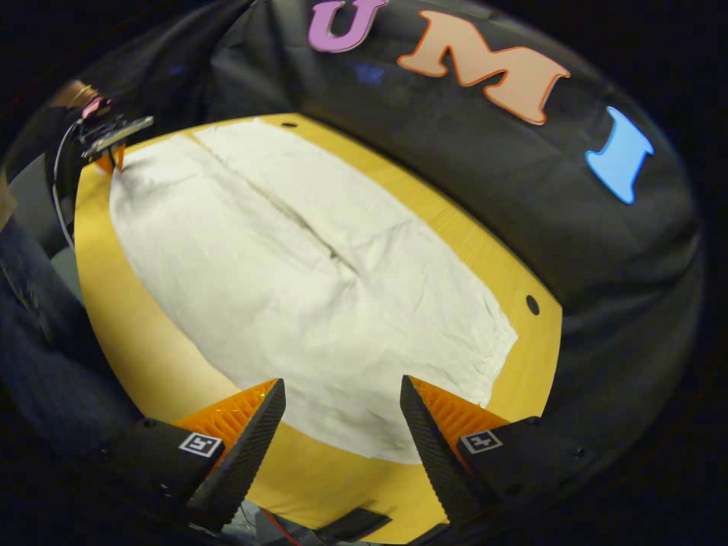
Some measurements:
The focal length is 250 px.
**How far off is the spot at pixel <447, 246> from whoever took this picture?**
411 millimetres

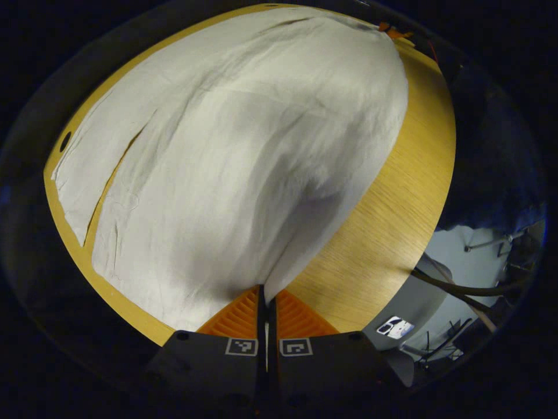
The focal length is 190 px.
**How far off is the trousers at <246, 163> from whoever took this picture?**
131 millimetres

